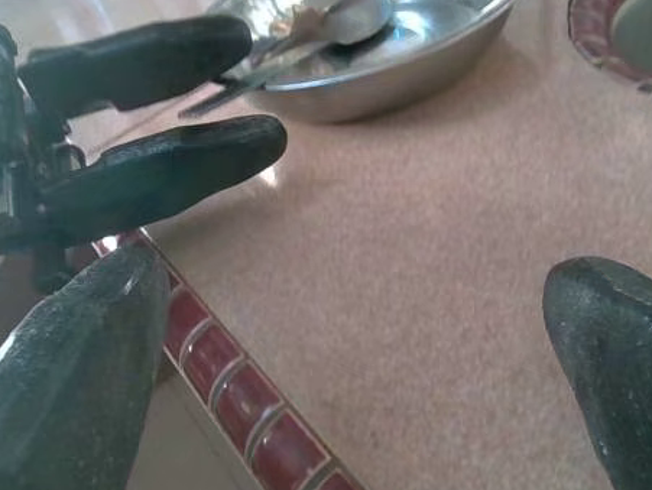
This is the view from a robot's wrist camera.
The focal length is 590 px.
camera distance: the spot at pixel <317, 445> less than the spot at pixel <112, 229>?
(A) No
(B) Yes
Answer: B
distance the spot at pixel <456, 185> and the spot at pixel <317, 445>
(A) 2.7 cm
(B) 9.0 cm
(C) 4.9 cm
(D) 1.5 cm
Answer: B
How far is the spot at pixel <421, 373> from the spot at pixel <467, 486>?
(A) 1.3 cm
(B) 0.6 cm
(C) 6.2 cm
(D) 2.8 cm
Answer: D
The spot at pixel <467, 454> and the spot at pixel <112, 229>: distance?
(A) 5.1 cm
(B) 12.2 cm
(C) 7.9 cm
(D) 18.8 cm
Answer: B
Could you estimate how far the spot at pixel <182, 36> is from the camera?
(A) 8.8 cm
(B) 19.3 cm
(C) 42.0 cm
(D) 91.5 cm
Answer: B
The spot at pixel <456, 185> or the spot at pixel <421, 373>, which one's closer?
(A) the spot at pixel <456, 185>
(B) the spot at pixel <421, 373>
Answer: B
What is the depth value of the spot at pixel <467, 454>?
(A) 4.8 cm
(B) 12.1 cm
(C) 7.6 cm
Answer: B
